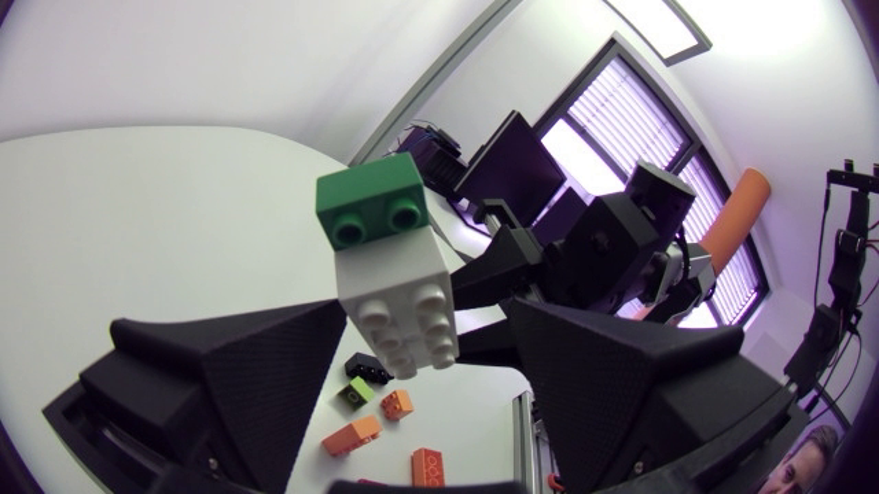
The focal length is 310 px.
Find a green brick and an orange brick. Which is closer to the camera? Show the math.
Green brick: pixel (371, 207), depth ≈ 8.4 cm
Orange brick: pixel (359, 432), depth ≈ 23.3 cm
Depths: 8.4 < 23.3
Closer to the camera: green brick
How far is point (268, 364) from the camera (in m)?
0.064
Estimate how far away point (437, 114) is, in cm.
215.8
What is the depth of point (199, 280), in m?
0.297
